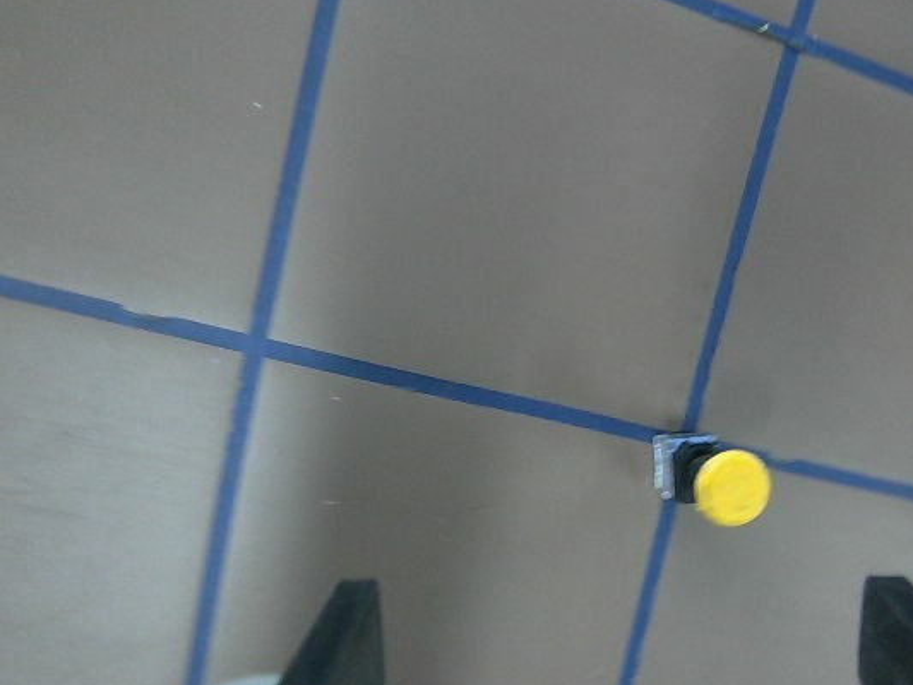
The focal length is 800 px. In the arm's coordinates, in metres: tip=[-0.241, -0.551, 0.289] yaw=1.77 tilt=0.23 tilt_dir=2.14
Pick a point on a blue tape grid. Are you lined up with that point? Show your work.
Blue tape grid: pixel (257, 345)
Going straight down, the gripper lands at: (482, 411)
Gap right in the picture ≈ -0.114 m
Gap up in the picture ≈ 0.039 m
Picture right, in the arm's axes = (cos(yaw), sin(yaw)) = (cos(1.77), sin(1.77)) = (-0.198, 0.980)
Picture up, in the arm's axes = (-sin(yaw), cos(yaw)) = (-0.980, -0.198)
Move = gap right × picture right + gap up × picture up = -0.114 × (-0.198, 0.980) + 0.039 × (-0.980, -0.198) = (-0.016, -0.119) m
Goal = tip + move = (-0.241, -0.551) + (-0.016, -0.119) = (-0.257, -0.670) m
Distance to move = √((-0.016)² + (-0.119)²) = 0.120 m
Lined up (within 0.02 m)? 0.120 ≥ 0.02, so no
